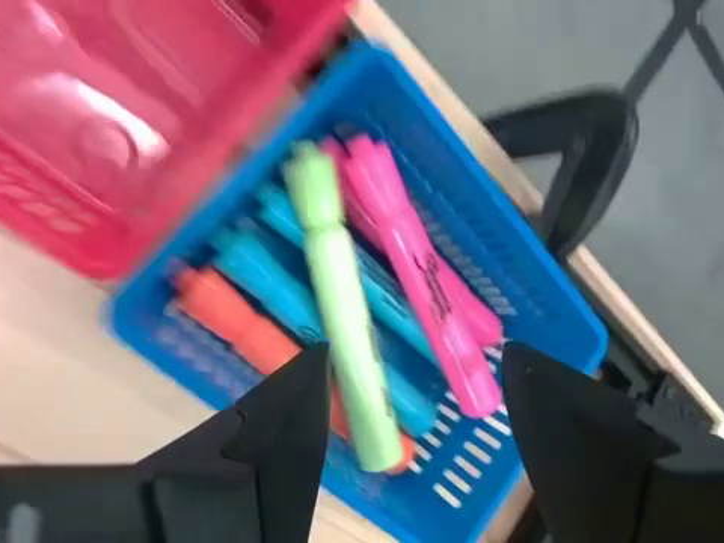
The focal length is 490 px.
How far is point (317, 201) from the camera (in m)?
0.165
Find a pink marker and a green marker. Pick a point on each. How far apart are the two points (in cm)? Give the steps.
Pink marker: at (412, 287), depth ≈ 18.6 cm
Green marker: at (337, 315), depth ≈ 17.4 cm
Gap in the image plane ≈ 2.9 cm
Depth gap = 18.6 − 17.4 = 1.2 cm
Straight-line distance = √(gap in the image plane² + depth gap²) = √(2.9² + 1.2²) = 3.1 cm
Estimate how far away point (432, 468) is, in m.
0.210
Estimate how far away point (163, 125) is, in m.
0.176
